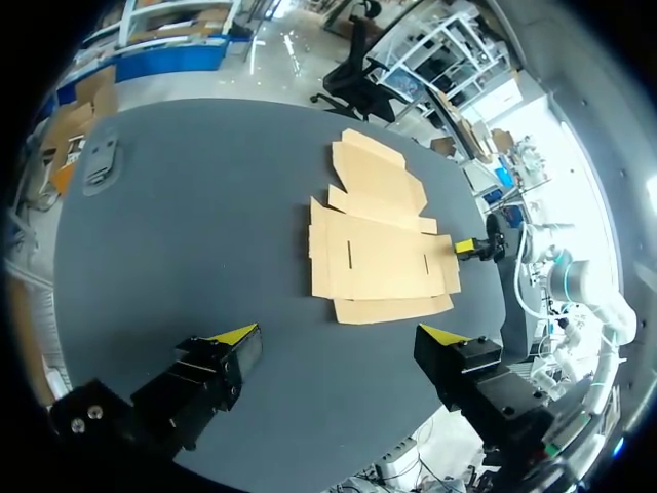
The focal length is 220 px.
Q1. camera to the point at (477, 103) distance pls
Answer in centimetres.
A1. Approx. 241.3 centimetres

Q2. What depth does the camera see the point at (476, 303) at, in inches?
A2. Approx. 20.7 inches

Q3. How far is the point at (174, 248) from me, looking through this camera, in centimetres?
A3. Approx. 20.4 centimetres

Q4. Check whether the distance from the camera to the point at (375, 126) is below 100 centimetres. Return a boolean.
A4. True

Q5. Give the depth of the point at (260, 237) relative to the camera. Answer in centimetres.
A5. Approx. 26.9 centimetres

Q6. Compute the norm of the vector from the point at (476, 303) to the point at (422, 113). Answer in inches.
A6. Approx. 137.4 inches

